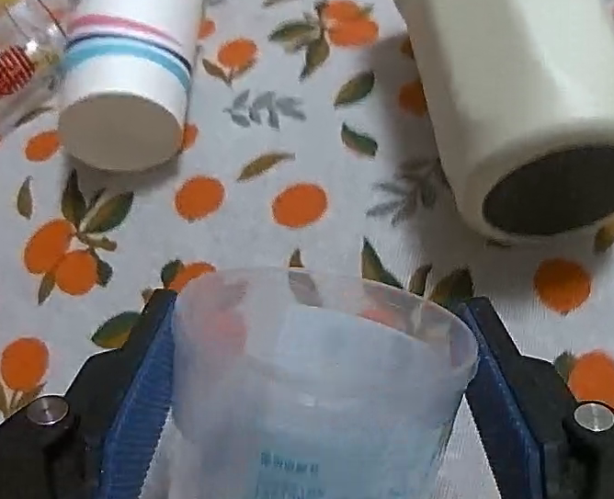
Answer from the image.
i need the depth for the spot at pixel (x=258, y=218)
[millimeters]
215 mm.
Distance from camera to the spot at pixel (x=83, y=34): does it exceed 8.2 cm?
Yep.
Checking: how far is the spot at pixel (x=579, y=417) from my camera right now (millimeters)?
79 mm.
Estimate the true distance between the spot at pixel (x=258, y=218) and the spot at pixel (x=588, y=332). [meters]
0.126 m.
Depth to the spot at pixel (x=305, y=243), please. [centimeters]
20.6 cm.
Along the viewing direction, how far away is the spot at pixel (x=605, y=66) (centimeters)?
14.0 cm.
